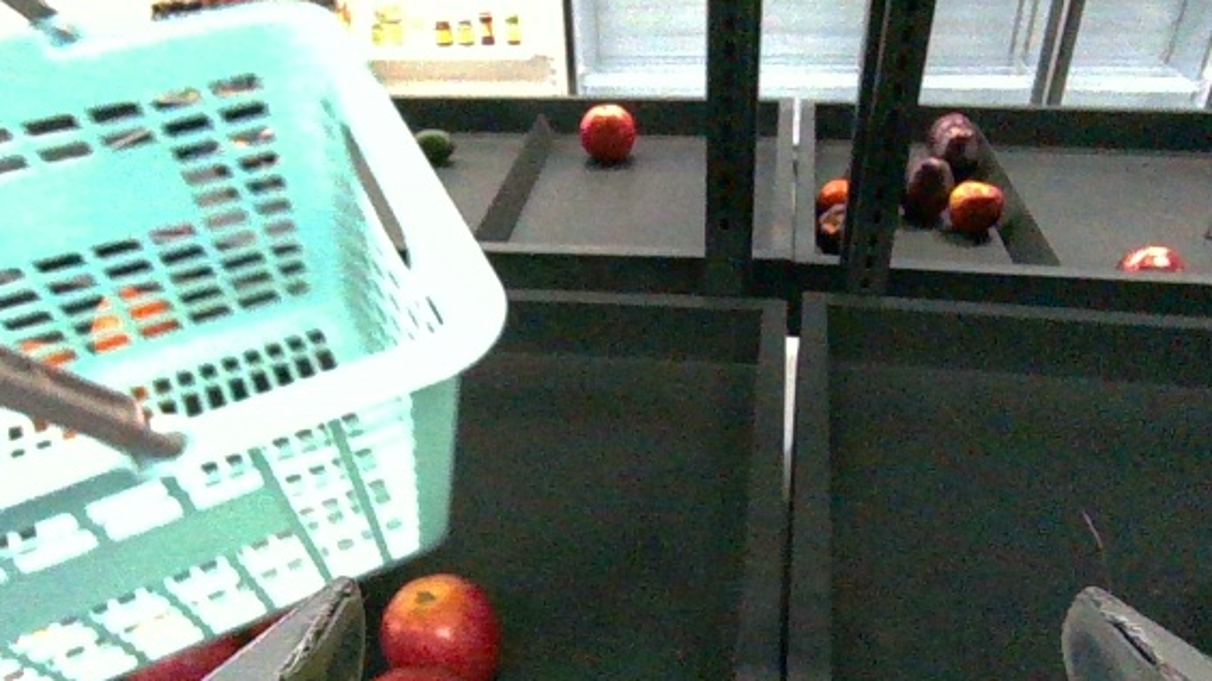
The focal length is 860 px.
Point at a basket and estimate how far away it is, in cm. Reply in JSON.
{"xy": [192, 196], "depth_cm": 49.1}
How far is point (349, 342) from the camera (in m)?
0.583
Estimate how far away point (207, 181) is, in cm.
49.0
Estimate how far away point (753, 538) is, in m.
0.633
